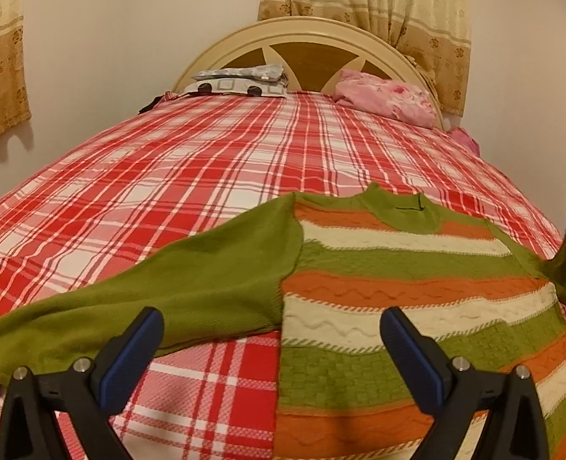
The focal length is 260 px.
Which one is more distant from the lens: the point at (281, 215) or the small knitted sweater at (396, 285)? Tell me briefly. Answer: Probably the point at (281, 215).
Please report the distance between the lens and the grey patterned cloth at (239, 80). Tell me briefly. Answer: Somewhere near 121.3 centimetres.
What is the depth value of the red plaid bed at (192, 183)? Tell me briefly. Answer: 37.7 centimetres or so.
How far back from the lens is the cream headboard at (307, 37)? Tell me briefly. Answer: Around 126.8 centimetres.
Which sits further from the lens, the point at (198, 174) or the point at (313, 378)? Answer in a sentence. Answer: The point at (198, 174) is the farther one.
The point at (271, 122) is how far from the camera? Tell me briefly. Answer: Close to 73.2 centimetres.
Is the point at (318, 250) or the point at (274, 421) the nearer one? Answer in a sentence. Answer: It's the point at (274, 421).
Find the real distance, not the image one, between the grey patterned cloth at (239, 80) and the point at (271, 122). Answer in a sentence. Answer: The distance is about 71.1 centimetres.
